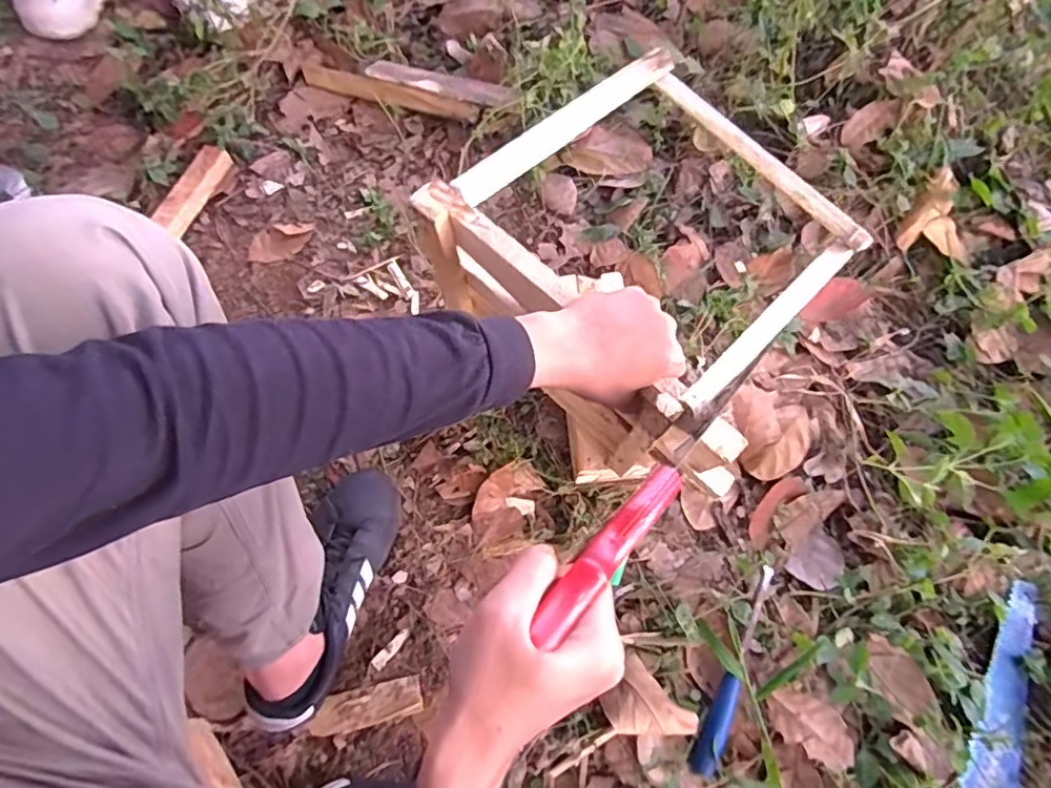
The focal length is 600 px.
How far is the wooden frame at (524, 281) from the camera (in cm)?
53.4
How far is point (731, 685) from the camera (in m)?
0.661
